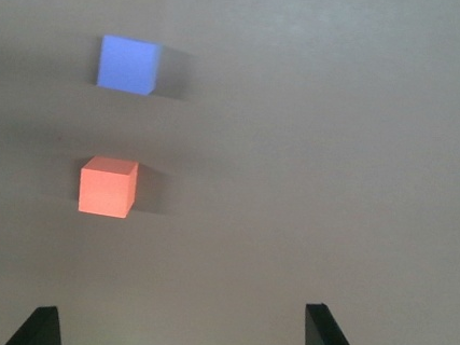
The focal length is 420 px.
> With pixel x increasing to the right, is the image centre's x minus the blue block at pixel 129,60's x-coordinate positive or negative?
positive
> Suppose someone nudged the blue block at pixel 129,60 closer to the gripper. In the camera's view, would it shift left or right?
right
